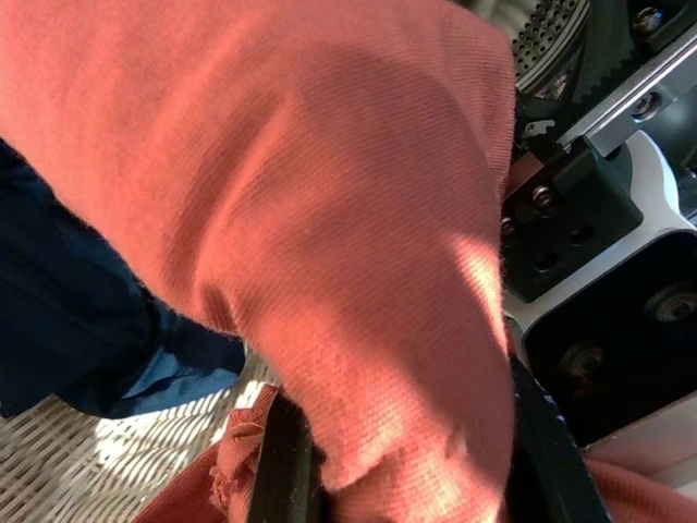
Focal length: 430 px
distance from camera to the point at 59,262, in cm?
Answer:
The depth is 20.1 cm.
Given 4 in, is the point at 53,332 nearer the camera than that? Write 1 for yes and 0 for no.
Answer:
0
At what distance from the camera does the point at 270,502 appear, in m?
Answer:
The point at 270,502 sits about 0.060 m away.
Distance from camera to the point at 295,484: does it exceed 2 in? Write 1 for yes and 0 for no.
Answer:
1
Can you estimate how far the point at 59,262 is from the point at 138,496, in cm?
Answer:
I get 12.2 cm.
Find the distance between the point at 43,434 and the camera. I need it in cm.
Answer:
20.8 cm from the camera.
